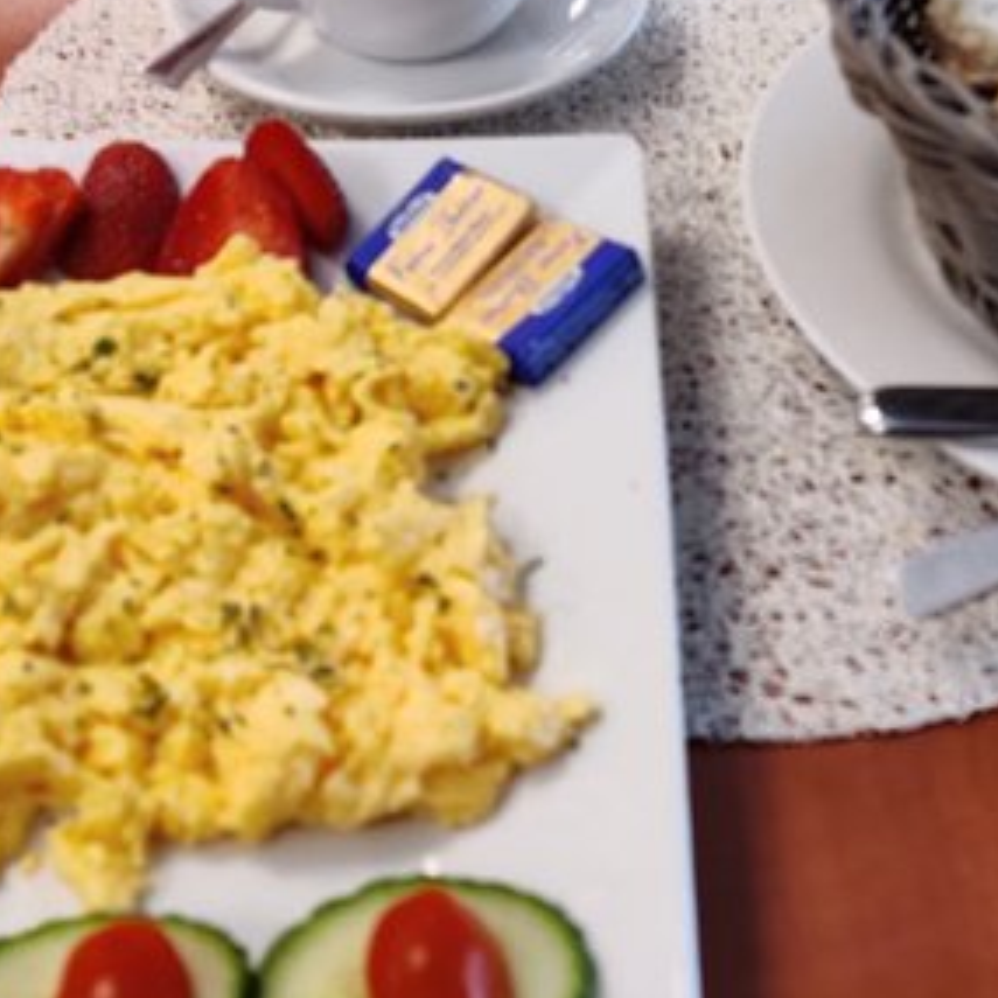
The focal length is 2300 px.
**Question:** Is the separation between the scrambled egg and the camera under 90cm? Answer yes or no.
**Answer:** yes

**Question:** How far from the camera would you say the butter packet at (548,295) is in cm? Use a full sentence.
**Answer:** The camera depth at the butter packet at (548,295) is 57.0cm.

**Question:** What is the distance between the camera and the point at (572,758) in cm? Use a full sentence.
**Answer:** The point at (572,758) appears at a camera distance of 48.1cm.

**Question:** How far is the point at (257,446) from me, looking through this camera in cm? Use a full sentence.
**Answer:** Seen from the camera, the point at (257,446) lies at a depth of 53.1cm.

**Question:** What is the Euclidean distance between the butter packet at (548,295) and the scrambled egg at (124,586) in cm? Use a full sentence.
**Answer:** The actual distance between the butter packet at (548,295) and the scrambled egg at (124,586) is close to 13.0cm.

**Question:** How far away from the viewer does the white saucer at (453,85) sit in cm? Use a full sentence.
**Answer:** The image puts the white saucer at (453,85) at a depth of 67.9cm.

